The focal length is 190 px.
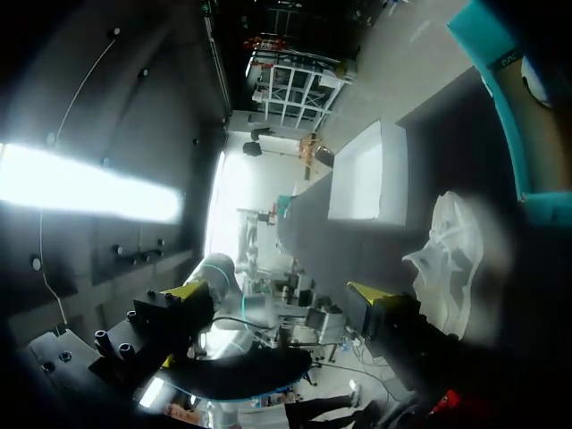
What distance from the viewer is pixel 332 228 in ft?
3.212

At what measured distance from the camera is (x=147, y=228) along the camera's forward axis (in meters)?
2.985

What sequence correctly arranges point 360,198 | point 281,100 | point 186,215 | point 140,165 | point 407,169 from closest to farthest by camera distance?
point 407,169, point 360,198, point 140,165, point 281,100, point 186,215

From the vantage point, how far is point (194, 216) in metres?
4.570

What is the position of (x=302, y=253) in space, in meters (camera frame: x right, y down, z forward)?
(0.195, 0.311, 1.592)

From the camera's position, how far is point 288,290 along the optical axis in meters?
3.784

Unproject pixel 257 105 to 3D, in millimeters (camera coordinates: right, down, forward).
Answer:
(-621, -3181, 4671)

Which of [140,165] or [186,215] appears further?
[186,215]

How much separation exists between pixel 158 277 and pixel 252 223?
2923 mm

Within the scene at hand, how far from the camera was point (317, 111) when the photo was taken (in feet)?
14.094

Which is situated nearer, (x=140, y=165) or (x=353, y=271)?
(x=353, y=271)

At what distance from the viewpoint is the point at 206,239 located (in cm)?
451.2

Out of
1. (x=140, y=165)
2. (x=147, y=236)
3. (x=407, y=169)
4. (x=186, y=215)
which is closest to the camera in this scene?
(x=407, y=169)

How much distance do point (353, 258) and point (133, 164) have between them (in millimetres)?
3176

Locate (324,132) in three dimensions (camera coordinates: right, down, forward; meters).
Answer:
(1.072, -2.004, 4.088)

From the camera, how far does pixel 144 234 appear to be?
2.881 meters

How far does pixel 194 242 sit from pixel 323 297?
11.975ft

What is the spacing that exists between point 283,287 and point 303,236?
2.700 metres

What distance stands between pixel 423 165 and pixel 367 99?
2492mm

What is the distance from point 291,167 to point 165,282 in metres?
4.221

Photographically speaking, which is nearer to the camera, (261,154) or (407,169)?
(407,169)

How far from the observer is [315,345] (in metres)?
1.844

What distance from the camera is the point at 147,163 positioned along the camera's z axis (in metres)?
2.569
